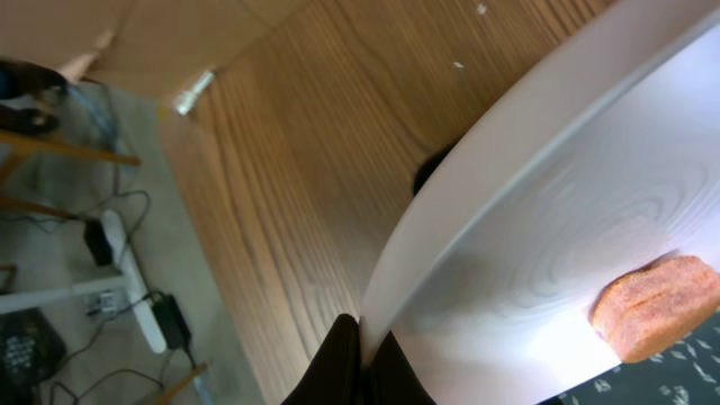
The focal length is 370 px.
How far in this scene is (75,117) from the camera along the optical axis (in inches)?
67.13

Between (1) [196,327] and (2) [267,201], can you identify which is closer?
(2) [267,201]

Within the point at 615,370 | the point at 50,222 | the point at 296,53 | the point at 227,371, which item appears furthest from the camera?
the point at 50,222

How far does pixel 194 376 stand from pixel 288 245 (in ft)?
4.39

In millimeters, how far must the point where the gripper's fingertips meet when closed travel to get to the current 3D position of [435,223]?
43

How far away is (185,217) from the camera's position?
58.13 inches

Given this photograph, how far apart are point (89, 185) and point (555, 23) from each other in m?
1.98

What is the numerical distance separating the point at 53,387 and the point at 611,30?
2.31m

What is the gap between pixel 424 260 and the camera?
0.07 metres

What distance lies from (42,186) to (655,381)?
2.36 meters

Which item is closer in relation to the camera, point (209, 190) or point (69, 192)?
point (209, 190)

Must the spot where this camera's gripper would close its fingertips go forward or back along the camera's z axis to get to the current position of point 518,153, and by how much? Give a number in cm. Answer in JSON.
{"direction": "back", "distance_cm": 3.6}

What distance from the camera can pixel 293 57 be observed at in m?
0.36

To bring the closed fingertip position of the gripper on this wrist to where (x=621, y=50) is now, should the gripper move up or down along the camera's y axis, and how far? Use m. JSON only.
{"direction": "up", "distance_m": 0.057}

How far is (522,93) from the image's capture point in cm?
6.4

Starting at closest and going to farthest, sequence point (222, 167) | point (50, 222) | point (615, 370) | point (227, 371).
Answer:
point (615, 370) → point (222, 167) → point (227, 371) → point (50, 222)

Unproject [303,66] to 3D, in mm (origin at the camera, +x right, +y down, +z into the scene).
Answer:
(-57, -133, 356)

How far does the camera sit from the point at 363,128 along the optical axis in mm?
335

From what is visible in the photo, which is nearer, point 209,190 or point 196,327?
point 209,190

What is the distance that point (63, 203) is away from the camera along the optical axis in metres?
1.73

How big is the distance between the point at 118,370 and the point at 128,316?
9.85 inches

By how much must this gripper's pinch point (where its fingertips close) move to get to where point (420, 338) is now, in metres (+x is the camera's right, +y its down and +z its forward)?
(0.020, 0.011, 0.026)

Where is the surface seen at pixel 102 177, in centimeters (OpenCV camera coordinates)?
(-117.0, -11.8, 164.0)

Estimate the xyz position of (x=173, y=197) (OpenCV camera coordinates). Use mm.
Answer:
(-775, -24, 1504)

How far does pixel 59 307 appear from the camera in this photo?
1.71 m

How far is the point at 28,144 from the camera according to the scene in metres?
1.19

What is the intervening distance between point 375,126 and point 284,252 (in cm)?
15.0
